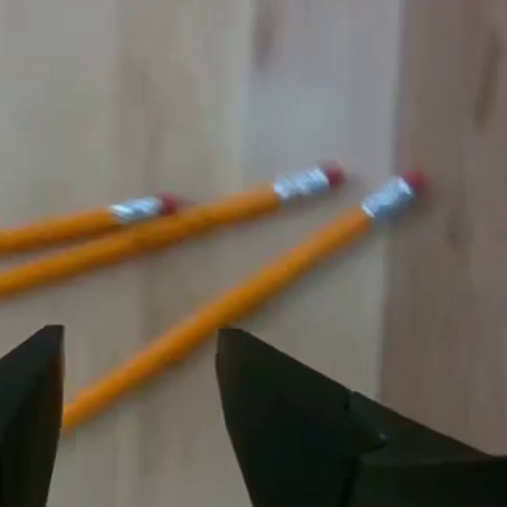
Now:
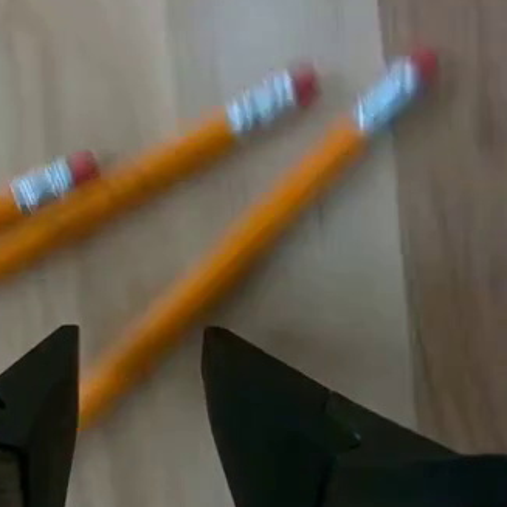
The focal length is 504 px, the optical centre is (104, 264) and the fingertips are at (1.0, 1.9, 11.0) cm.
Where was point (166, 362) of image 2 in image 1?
[197, 354]
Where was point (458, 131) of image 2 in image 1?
[433, 232]
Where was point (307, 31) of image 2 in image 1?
[340, 142]
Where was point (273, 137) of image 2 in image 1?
[303, 211]
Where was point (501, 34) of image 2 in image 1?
[472, 174]
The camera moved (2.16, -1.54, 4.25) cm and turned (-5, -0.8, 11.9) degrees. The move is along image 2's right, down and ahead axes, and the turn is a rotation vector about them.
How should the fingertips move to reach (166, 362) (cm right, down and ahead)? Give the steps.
Match in image 1: (197, 354)
Lens distortion: small
Without the rotation = (197, 354) rotated by (5, 0.8, -11.9) degrees = (215, 288)
Disparity in y = 288 − 362 = -74 px
Pixels from centre = 288 − 264 = 24 px
Depth = (focal length × move down − pixels from centre × move ahead) ÷ disparity = (504 × (-1.54) − 24 × 4.25) ÷ (-74) = (-776.16 − 102) ÷ (-74) = -878.16 ÷ (-74) = 11.9 cm
Right of the camera = (x − centre x) × depth ÷ focal length = (166 − 104) × 11.9 ÷ 504 = 1.5 cm
Down from the camera = (y − centre y) × depth ÷ focal length = (362 − 264) × 11.9 ÷ 504 = 2.3 cm
From the fingertips = (right, down, depth) − fingertips = (1.5, 2.3, 11.9) − (1.0, 1.9, 11.0) = (0.5, 0.4, 0.9) cm
Would closing now pinch that exact spot? maybe
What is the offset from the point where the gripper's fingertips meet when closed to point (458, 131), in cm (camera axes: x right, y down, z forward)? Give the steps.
Match in image 1: (433, 232)
Lens distortion: small
Without the rotation = (433, 232) rotated by (5, 0.8, -11.9) degrees = (430, 117)
Disparity in x = 430 − 458 = -28 px
Pixels from centre = 430 − 104 = 326 px
Depth = (focal length × move right − pixels from centre × move ahead) ÷ disparity = (504 × 2.16 − 326 × 4.25) ÷ (-28) = (1088.64 − 1385.5) ÷ (-28) = -296.86 ÷ (-28) = 10.6 cm
Right of the camera = (x − centre x) × depth ÷ focal length = (458 − 104) × 10.6 ÷ 504 = 7.4 cm
Down from the camera = (y − centre y) × depth ÷ focal length = (131 − 264) × 10.6 ÷ 504 = -2.8 cm
From the fingertips = (right, down, depth) − fingertips = (7.4, -2.8, 10.6) − (1.0, 1.9, 11.0) = (6.4, -4.7, -0.4) cm
Would closing now pinch that exact spot? no
